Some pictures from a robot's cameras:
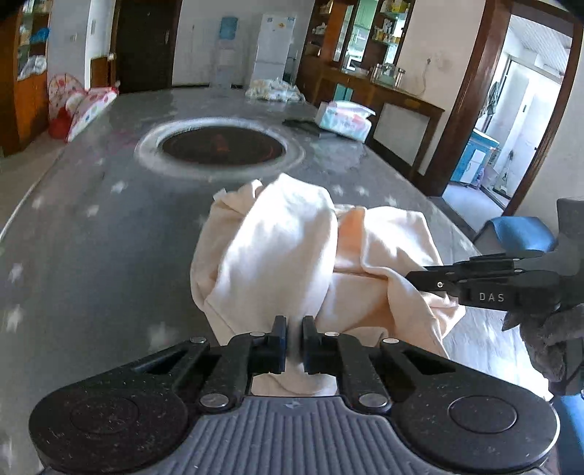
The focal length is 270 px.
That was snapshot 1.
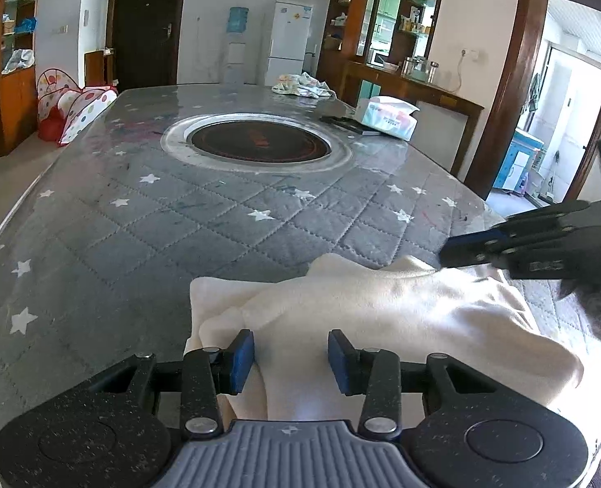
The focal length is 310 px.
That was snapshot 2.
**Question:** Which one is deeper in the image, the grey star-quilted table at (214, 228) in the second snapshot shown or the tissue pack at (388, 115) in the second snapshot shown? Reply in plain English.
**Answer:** Ranking the tissue pack at (388, 115) in the second snapshot shown and the grey star-quilted table at (214, 228) in the second snapshot shown by depth, the farther comes out as the tissue pack.

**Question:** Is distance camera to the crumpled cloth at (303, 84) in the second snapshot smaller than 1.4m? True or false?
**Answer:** true

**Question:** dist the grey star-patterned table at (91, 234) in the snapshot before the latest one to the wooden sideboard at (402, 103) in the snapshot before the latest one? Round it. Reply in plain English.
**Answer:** The direct distance between the grey star-patterned table at (91, 234) in the snapshot before the latest one and the wooden sideboard at (402, 103) in the snapshot before the latest one works out to 2.00m.

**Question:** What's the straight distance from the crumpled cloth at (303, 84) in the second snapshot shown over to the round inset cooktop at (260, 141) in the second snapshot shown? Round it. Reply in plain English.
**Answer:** Between the crumpled cloth at (303, 84) in the second snapshot shown and the round inset cooktop at (260, 141) in the second snapshot shown, the distance is 0.56m.

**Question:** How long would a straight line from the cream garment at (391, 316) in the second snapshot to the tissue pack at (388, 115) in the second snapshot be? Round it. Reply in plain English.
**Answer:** Taking depth into account, the cream garment at (391, 316) in the second snapshot and the tissue pack at (388, 115) in the second snapshot are 0.55m apart.

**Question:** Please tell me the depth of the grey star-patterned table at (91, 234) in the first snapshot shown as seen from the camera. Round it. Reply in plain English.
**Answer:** Along the camera's viewing axis, the grey star-patterned table at (91, 234) in the first snapshot shown is 0.23m out.

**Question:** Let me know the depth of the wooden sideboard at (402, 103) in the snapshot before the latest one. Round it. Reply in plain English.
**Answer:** From where the picture was taken, the wooden sideboard at (402, 103) in the snapshot before the latest one is about 1.61m away.

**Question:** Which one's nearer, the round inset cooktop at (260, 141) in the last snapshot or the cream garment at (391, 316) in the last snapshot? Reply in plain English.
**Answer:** Between the round inset cooktop at (260, 141) in the last snapshot and the cream garment at (391, 316) in the last snapshot, the one more in the foreground is the cream garment.

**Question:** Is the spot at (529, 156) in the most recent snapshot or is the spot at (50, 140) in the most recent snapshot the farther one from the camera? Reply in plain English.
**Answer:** As for the spot at (529, 156) in the most recent snapshot and the spot at (50, 140) in the most recent snapshot, the farther away is the spot at (529, 156) in the most recent snapshot.

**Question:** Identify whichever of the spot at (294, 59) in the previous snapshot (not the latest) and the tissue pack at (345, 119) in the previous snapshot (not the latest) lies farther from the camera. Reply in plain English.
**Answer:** Comparing the spot at (294, 59) in the previous snapshot (not the latest) with the tissue pack at (345, 119) in the previous snapshot (not the latest), the object at greater depth is the spot at (294, 59) in the previous snapshot (not the latest).

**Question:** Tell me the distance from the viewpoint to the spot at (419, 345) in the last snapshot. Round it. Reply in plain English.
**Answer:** The spot at (419, 345) in the last snapshot lies at roughly 0.17m from the camera.

